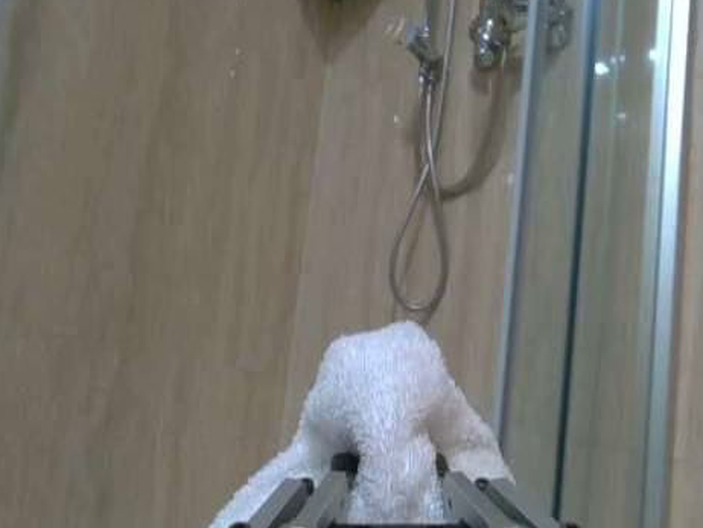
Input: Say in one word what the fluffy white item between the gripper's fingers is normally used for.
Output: Drying
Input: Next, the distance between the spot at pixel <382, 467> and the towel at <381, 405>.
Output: ~0.022 m
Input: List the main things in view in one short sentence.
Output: A white towel in a gripper, a shower hose, metal fittings and a glass shower panel are in view.
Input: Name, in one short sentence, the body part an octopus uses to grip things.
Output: An octopus grips things with the suckers on its arms.
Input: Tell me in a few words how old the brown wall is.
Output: Can't tell from the photo.
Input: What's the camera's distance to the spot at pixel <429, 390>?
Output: 0.223 m, roughly.
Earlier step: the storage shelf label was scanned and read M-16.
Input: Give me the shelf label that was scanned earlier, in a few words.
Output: Shelf label M-16.
